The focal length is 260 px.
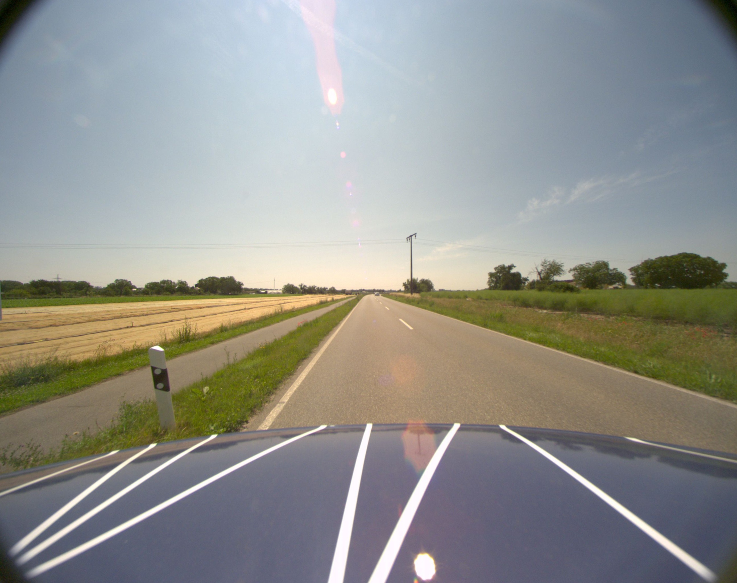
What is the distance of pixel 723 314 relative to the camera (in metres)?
11.9

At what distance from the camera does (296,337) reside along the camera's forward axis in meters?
10.2

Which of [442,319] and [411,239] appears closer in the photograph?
[442,319]

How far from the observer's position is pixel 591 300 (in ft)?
66.1

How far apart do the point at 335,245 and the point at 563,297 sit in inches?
1325

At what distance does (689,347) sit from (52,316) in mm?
54509

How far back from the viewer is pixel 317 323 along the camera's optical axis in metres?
13.1

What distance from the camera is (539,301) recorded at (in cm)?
2472

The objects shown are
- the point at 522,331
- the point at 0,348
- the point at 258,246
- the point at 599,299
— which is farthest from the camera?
the point at 258,246

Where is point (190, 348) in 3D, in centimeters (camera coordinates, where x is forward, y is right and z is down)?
(999, -693, 210)

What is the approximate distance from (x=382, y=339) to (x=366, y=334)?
3.54ft

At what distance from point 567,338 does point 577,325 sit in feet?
8.46

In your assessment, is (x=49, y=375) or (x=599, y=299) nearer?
(x=49, y=375)

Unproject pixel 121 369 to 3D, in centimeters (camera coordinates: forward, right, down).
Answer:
(713, -684, 207)

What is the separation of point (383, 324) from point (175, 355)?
8441mm

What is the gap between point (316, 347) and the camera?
7.69 meters

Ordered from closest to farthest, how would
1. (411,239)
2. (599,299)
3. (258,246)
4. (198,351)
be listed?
(198,351) → (599,299) → (258,246) → (411,239)

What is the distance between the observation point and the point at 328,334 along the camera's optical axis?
10012 millimetres

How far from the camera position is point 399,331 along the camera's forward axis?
10.6 metres

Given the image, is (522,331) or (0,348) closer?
(522,331)

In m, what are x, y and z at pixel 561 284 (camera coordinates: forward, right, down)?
(51.29, 38.08, -1.95)

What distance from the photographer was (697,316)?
12149 mm

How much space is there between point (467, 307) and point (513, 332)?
1124 centimetres
